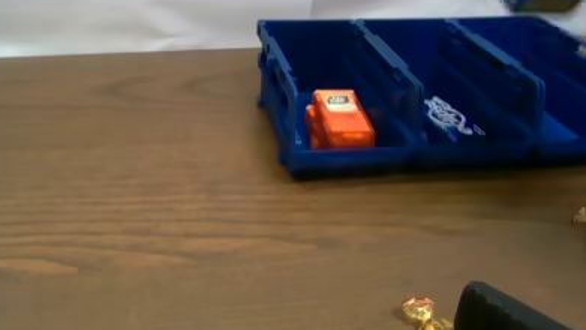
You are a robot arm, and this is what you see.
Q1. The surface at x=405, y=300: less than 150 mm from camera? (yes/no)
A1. no

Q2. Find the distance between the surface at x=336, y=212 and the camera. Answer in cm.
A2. 37.9 cm

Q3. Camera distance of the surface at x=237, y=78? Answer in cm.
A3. 54.4 cm

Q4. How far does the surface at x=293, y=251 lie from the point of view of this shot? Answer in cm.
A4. 34.1 cm

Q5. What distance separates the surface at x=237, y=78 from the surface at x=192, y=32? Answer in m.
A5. 0.097 m

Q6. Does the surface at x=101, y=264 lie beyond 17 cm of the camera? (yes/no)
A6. yes

